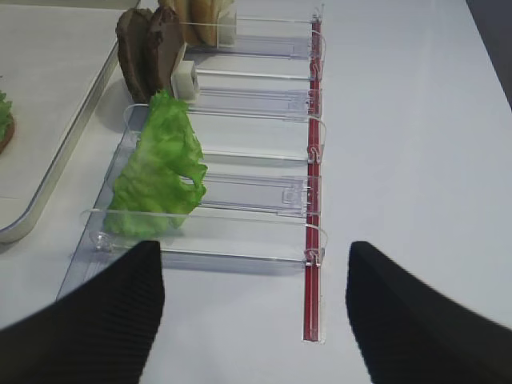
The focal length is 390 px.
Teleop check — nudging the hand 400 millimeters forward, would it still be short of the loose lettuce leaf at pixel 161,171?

Nope.

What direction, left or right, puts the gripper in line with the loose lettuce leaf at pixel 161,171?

Left.

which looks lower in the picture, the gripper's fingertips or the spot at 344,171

The gripper's fingertips.

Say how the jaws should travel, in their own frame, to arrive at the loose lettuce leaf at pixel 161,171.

Left by 69 millimeters, then down by 31 millimeters, then forward by 163 millimeters.

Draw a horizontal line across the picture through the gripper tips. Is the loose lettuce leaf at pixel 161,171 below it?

Nope.

